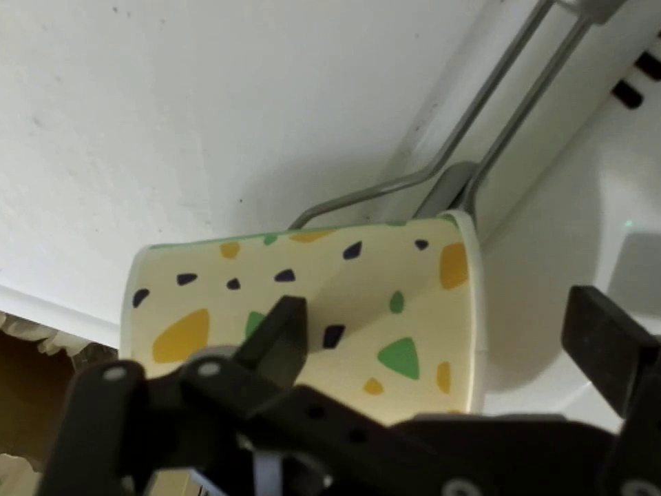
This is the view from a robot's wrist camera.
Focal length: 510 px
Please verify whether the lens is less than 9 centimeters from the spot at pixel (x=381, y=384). no
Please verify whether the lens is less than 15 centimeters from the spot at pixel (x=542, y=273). no
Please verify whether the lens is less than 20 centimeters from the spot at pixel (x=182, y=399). yes
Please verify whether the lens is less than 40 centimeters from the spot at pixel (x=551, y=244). yes
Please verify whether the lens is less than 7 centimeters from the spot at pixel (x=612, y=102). no
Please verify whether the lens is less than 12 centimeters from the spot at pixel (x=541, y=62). no
